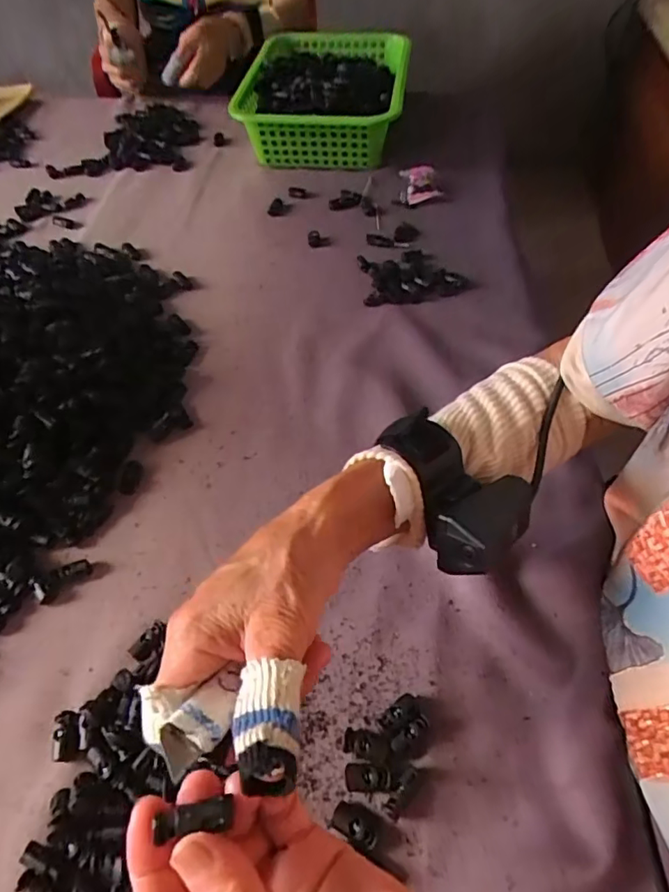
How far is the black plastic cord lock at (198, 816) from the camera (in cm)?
18.3
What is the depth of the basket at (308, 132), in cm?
75.7
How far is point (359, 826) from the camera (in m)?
0.29
